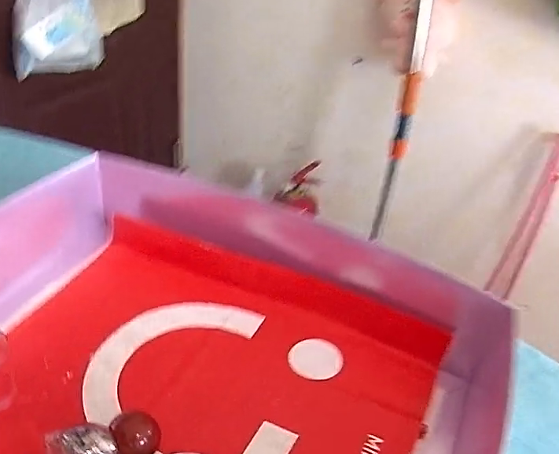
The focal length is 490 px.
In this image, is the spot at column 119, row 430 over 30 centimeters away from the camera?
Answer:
nope
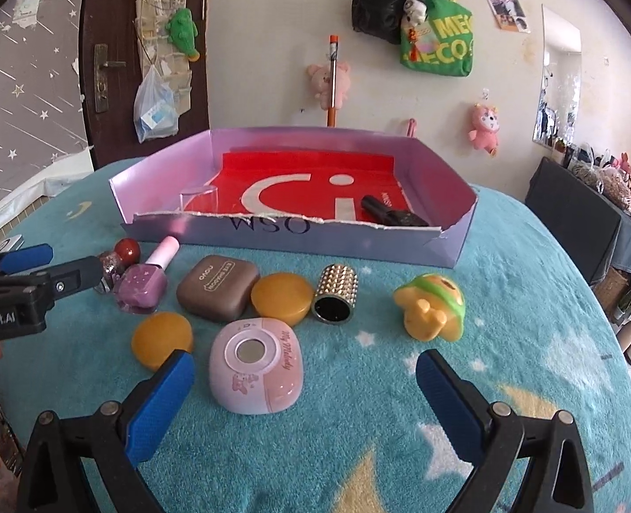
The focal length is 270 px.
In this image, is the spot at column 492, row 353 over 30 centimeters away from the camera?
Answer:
nope
